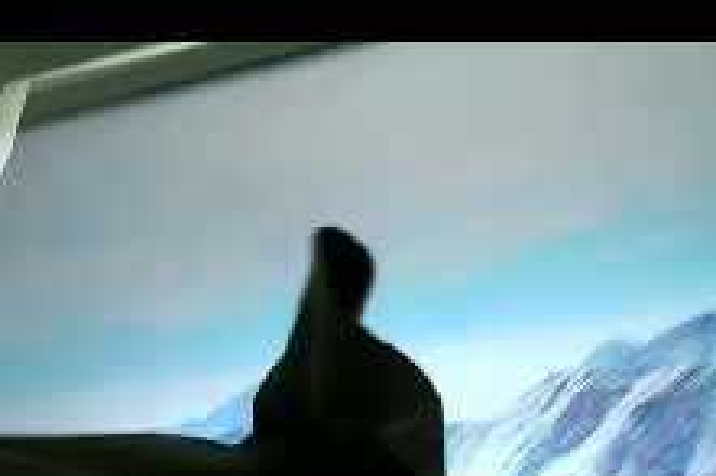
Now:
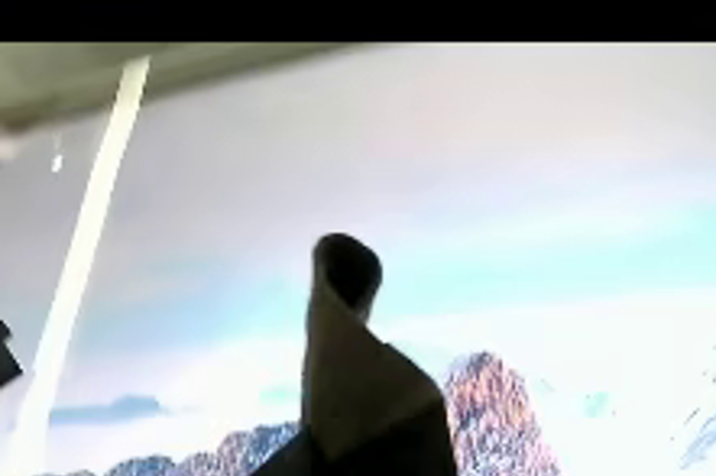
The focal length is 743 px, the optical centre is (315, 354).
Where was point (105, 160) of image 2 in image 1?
out of view
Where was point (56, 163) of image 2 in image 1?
out of view
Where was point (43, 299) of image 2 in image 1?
out of view
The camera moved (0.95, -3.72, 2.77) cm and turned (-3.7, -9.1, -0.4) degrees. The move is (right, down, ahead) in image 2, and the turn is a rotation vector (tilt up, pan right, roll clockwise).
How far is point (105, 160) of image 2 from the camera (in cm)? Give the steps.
In image 1: out of view, so can't triangulate
Depth ≈ 86.0 cm
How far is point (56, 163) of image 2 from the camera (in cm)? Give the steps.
In image 1: out of view, so can't triangulate
Depth ≈ 89.5 cm
